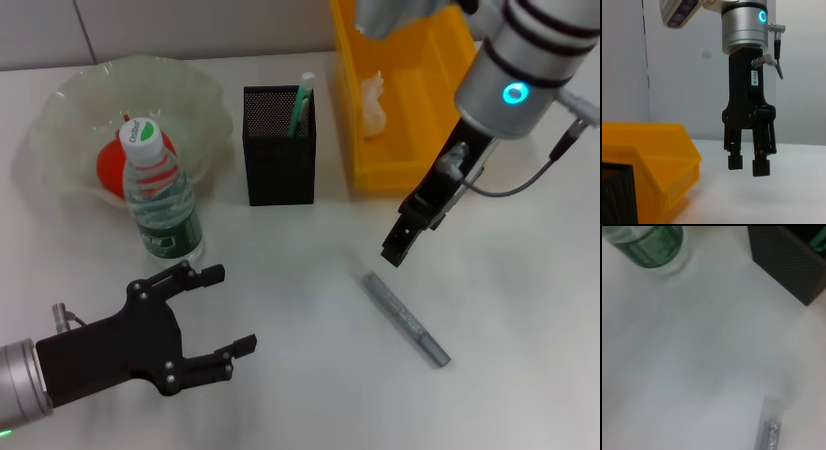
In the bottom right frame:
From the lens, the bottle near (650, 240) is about 238 millimetres away.
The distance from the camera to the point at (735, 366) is 280 millimetres.
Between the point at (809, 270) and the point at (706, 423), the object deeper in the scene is the point at (706, 423).
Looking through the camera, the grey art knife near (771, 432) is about 256 millimetres away.
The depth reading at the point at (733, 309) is 289 millimetres.
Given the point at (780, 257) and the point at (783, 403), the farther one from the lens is the point at (783, 403).
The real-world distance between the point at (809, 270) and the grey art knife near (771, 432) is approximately 139 millimetres.
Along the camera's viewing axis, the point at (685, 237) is 286 millimetres out.
